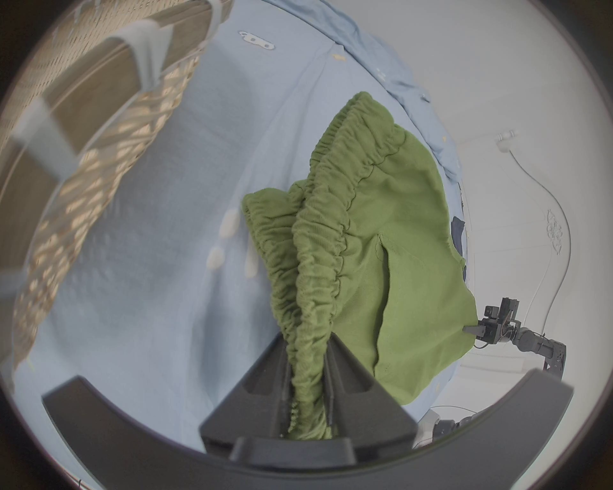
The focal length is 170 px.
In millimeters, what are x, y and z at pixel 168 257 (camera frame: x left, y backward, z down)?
(69, -68, 6)

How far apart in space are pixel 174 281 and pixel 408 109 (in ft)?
2.07

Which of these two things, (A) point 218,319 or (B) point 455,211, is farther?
(B) point 455,211

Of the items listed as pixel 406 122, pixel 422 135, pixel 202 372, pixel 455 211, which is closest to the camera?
pixel 202 372

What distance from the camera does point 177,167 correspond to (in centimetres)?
7.2

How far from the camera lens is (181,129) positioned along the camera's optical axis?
0.07 meters

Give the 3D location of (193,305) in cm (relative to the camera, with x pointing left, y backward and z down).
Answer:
(5.8, -7.2, 3.1)

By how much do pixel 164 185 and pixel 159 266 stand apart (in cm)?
4.2

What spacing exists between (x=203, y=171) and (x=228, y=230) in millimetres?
38

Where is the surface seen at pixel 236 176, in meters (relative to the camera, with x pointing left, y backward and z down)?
(0.042, -0.091, -0.042)

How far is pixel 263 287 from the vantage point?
0.311 ft

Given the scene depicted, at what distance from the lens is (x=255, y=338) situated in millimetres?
88

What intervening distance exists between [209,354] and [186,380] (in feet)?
0.07

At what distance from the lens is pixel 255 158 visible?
0.10m

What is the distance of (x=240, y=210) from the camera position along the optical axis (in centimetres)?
9.1

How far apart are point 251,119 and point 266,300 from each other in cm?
12.7

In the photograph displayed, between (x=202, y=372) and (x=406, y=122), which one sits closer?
(x=202, y=372)

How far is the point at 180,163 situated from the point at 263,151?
0.06m

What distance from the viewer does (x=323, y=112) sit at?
147 millimetres

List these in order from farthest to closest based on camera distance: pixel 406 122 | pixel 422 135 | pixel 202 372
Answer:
pixel 422 135, pixel 406 122, pixel 202 372

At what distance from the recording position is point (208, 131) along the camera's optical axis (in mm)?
83

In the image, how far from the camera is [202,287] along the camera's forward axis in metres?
0.08
